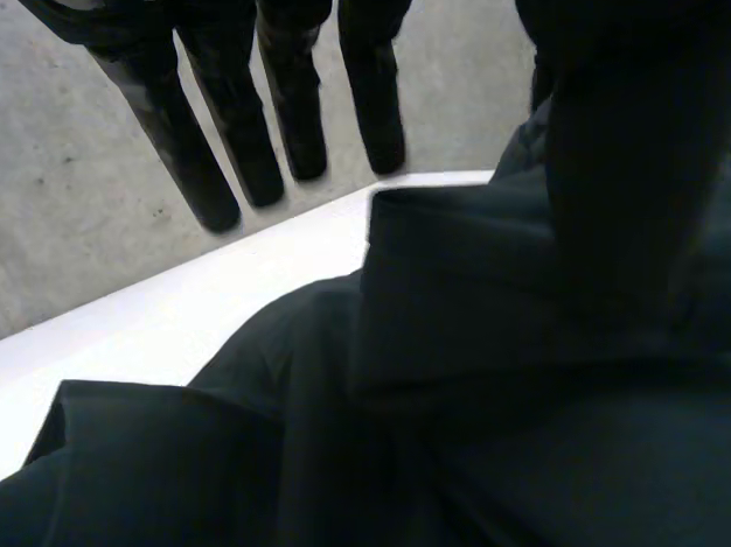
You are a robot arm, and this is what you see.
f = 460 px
Q: does the point at 28,26 sit further than 28cm away from the lens
A: Yes
Q: Which is more close to camera, the point at 20,317 or the point at 154,228?
A: point at 20,317
Q: Estimate, in the real 3D scene, the distance from the point at 130,275 to the point at 20,317. Use cm. Just the number.
A: 12.4
Q: Relative to the camera, is the point at 12,188 nearer than the point at 144,158?
A: Yes
Q: What distance separates the point at 130,275 from the camera? Use cm. Just the number.
A: 59.5
Q: please estimate depth for the point at 20,160
Use cm. Just the number.
A: 50.0
Q: I'd like to know the distance between the point at 154,228 and the point at 12,188. Use cm. Just the number.
A: 15.6
